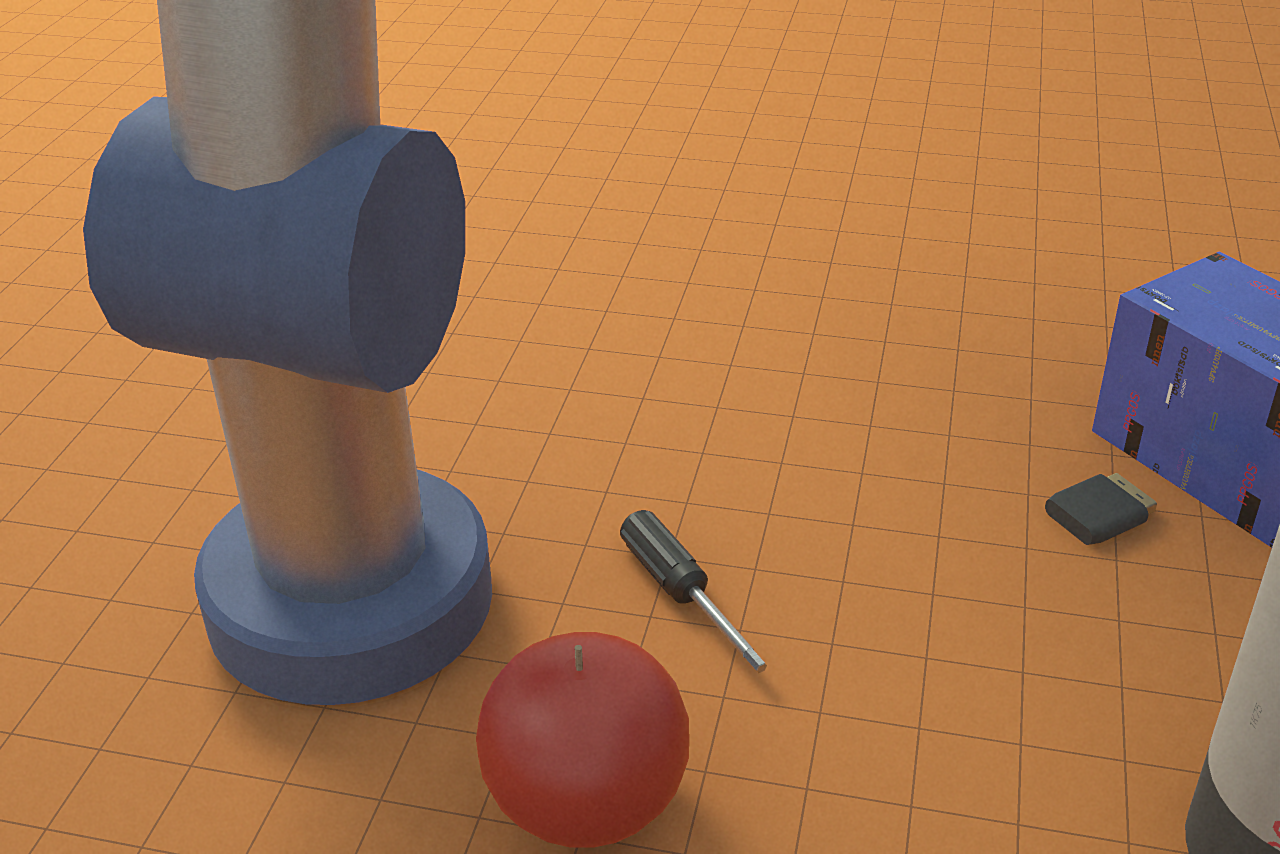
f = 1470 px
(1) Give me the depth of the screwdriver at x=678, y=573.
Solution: 62.3 centimetres
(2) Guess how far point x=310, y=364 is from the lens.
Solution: 50.0 centimetres
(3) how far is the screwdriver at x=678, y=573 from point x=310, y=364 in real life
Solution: 19.6 centimetres
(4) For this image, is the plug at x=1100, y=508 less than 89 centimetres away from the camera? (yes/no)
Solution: yes
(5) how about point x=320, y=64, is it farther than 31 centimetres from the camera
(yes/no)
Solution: yes
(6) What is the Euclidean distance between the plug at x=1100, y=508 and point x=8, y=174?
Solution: 72.7 centimetres
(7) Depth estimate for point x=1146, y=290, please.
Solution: 67.9 centimetres
